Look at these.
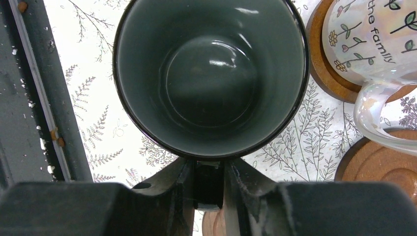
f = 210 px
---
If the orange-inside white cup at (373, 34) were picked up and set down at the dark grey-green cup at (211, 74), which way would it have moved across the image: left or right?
left
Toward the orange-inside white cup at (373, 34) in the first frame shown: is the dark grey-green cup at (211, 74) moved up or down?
up
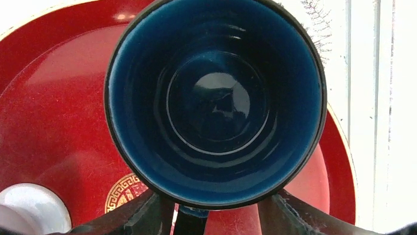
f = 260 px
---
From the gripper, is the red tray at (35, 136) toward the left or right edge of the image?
left
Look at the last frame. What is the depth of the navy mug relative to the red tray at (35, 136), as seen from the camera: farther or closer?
closer
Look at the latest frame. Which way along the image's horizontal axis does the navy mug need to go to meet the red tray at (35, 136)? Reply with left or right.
left
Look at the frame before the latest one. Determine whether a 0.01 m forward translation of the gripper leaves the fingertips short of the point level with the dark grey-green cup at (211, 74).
yes
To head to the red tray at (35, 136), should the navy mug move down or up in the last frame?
down
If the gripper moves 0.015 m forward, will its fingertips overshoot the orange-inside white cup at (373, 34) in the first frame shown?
no
